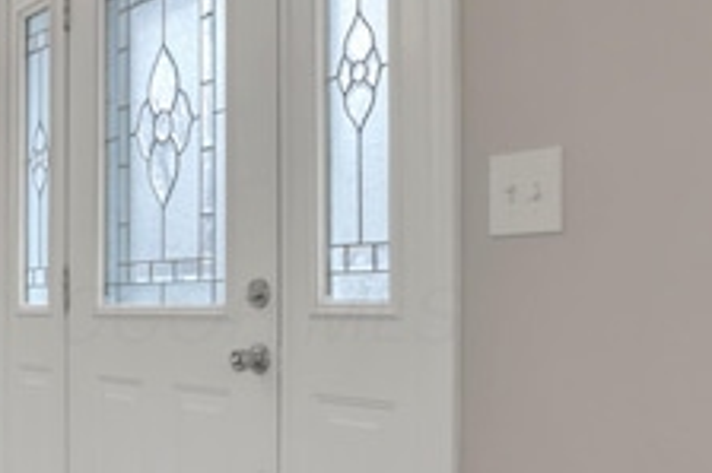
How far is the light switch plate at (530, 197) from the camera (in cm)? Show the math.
Opposite edges: (525, 150), (525, 236)
Real span: about 13.9 cm
Span in the image = 236 - 150 = 86 px
Focal length: about 930 px
Distance from the camera = focal length * real span / span in the image = 930 * 13.9 / 86 = 150.3 cm
